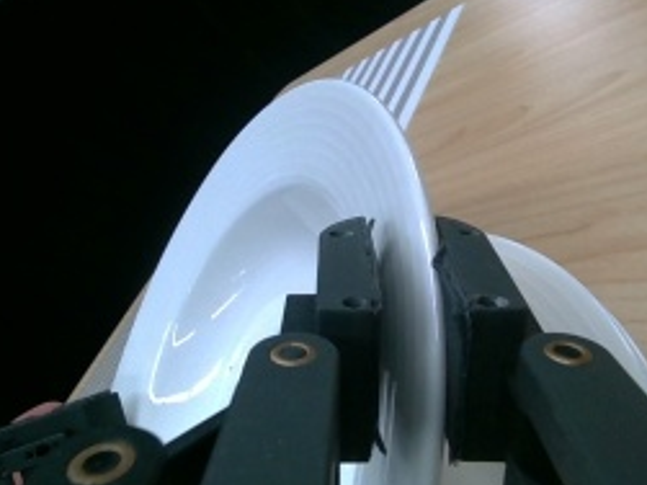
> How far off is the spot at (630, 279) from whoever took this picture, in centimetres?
The distance from the camera to the spot at (630, 279) is 18.2 cm.
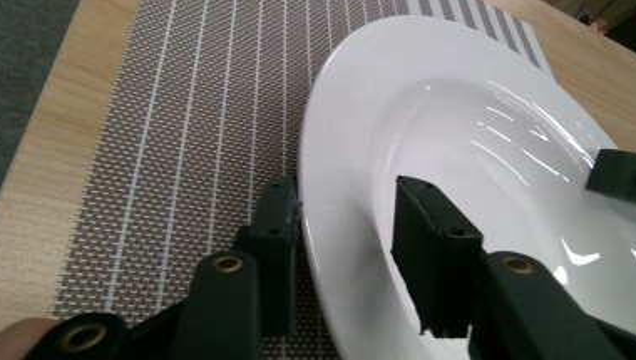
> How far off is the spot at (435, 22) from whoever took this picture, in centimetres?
The distance from the camera to the spot at (435, 22) is 17.7 cm.
